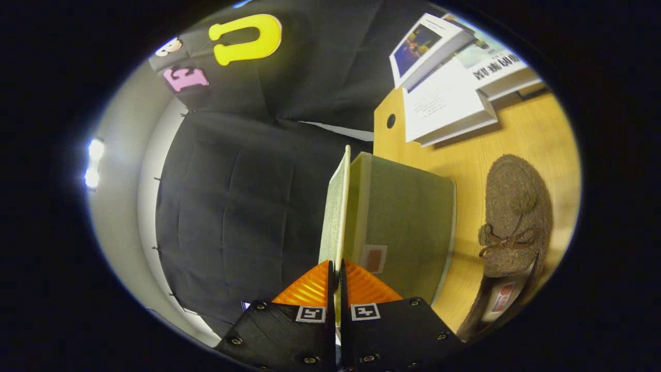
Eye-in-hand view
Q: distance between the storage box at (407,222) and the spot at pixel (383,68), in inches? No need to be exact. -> 22 inches
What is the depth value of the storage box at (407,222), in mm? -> 188 millimetres
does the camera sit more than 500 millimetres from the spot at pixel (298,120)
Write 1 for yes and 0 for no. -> 1
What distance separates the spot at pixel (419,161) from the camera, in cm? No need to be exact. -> 34 centimetres
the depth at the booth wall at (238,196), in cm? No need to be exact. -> 83 centimetres
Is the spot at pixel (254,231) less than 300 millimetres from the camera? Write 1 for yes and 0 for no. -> 0
